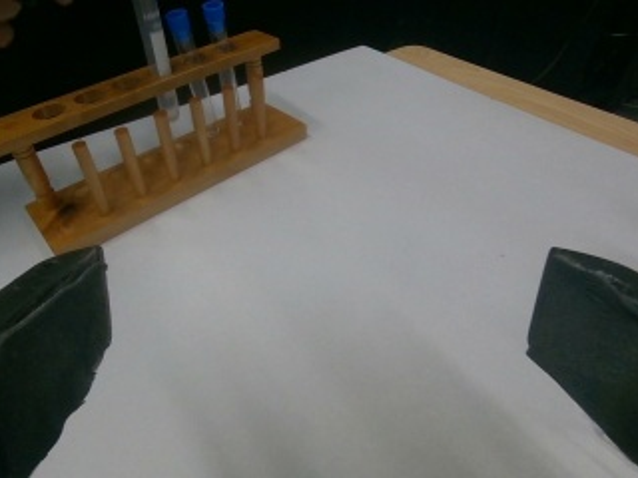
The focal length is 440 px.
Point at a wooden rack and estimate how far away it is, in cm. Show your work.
Position in the image: (82, 214)
Edge pixels: (31, 186), (267, 104)
Size in pixels = √((267 − 31)² + (186 − 104)²) = 250 px
Real size ≈ 20.0 cm
Depth = focal length × real size ÷ size in pixels = 440 × 20.0 ÷ 250 = 35.2 cm
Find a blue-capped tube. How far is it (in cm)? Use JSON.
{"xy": [182, 34], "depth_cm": 33.0}
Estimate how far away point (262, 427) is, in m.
0.216
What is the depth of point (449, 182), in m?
0.348
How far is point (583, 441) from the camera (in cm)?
20.0
